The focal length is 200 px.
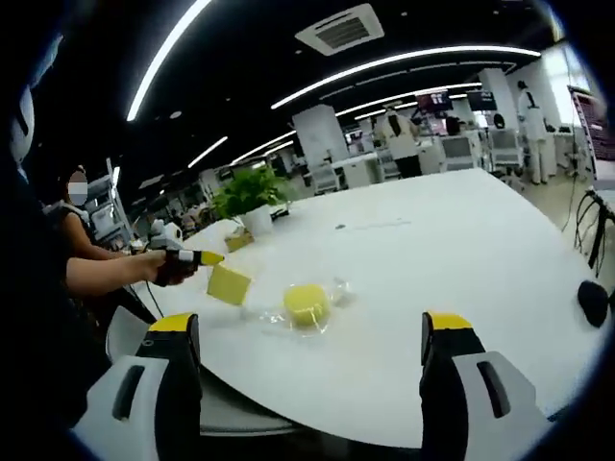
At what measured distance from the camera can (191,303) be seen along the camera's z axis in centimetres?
53.8

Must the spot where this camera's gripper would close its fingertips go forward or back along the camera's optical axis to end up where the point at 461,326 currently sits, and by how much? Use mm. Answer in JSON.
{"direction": "back", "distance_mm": 62}

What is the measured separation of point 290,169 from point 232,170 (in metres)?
1.671

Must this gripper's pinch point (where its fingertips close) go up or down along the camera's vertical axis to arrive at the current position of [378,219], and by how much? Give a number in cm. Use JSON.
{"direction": "up", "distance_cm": 8.2}

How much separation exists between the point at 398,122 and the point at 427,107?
0.859m

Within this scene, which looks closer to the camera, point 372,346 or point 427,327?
point 427,327

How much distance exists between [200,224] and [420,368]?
571.3 centimetres

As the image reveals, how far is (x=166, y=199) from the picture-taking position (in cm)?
478.2

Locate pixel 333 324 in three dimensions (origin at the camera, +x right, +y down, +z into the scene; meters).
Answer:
(0.042, 0.165, 0.317)

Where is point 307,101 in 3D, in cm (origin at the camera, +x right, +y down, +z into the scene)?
(-3.5, -351.4, 489.5)

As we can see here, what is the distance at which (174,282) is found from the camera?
0.381m

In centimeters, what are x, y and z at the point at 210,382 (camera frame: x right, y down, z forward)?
(-18.1, 28.7, 25.9)

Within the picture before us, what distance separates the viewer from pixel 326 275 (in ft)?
1.543

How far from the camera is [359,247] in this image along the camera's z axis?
0.539 meters

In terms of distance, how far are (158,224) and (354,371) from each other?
478 millimetres

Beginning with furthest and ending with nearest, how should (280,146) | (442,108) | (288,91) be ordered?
(280,146) > (288,91) > (442,108)

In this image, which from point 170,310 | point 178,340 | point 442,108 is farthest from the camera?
point 442,108

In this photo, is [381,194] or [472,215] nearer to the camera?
[472,215]

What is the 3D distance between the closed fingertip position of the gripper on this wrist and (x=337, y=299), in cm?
26.7

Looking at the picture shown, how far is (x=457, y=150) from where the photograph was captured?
182.4 centimetres

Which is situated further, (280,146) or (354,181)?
(280,146)

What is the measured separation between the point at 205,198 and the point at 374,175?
4446 millimetres

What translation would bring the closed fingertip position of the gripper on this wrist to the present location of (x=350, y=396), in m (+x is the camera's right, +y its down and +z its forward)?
(0.039, 0.154, 0.055)

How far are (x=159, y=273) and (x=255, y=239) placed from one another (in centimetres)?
58.9

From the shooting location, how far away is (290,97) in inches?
143.10

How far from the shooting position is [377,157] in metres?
3.083

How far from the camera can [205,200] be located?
515.8cm
